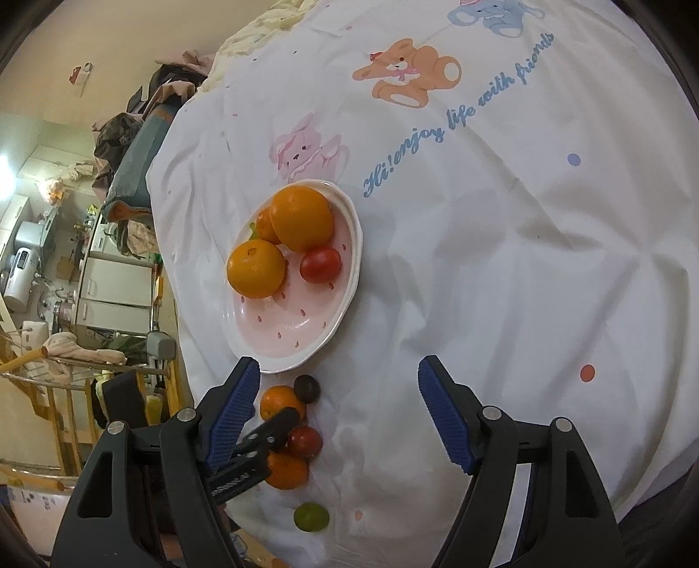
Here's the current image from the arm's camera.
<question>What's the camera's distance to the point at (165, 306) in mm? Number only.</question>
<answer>1952</answer>
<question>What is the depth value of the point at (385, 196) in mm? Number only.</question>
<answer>211</answer>
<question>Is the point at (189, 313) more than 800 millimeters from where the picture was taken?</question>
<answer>no</answer>
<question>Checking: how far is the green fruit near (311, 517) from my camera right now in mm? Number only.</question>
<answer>172</answer>
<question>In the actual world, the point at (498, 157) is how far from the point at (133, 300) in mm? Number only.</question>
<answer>2773</answer>
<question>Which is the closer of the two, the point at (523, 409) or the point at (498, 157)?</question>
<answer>point at (523, 409)</answer>
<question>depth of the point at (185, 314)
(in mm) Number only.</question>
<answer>346</answer>
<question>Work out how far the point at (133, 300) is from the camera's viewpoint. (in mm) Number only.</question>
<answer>2003</answer>
